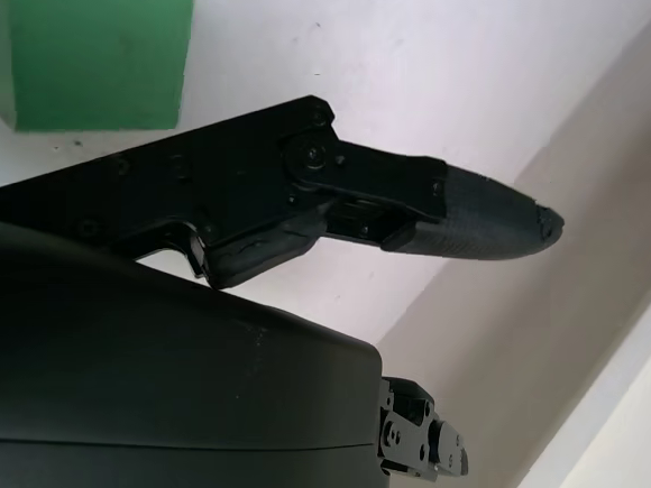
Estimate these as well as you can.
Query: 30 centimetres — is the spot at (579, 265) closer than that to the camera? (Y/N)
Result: N
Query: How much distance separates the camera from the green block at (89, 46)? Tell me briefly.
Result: The green block at (89, 46) is at a depth of 12.3 centimetres.
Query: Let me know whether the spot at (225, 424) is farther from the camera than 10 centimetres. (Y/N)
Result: N
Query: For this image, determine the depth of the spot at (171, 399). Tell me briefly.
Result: The depth of the spot at (171, 399) is 6.0 centimetres.
